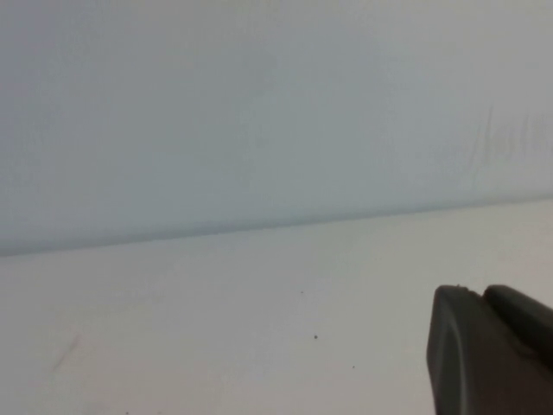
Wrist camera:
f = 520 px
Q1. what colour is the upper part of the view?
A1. it's a pale bluish grey.

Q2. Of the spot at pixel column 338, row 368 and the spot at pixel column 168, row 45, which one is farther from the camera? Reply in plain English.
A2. Checking the spot at pixel column 168, row 45 against the spot at pixel column 338, row 368, the farther from the camera turns out to be the spot at pixel column 168, row 45.

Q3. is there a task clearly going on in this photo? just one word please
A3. no

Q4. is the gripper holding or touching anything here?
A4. no, it doesn't look like it's holding anything.

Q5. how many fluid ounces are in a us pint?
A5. there are 16 us fluid ounces in a us pint.

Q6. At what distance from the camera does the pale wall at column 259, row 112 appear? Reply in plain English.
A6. Measured from the camera, the pale wall at column 259, row 112 is 72.2 centimetres away.

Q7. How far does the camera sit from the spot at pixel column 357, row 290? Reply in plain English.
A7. Measured from the camera, the spot at pixel column 357, row 290 is 58.8 centimetres away.

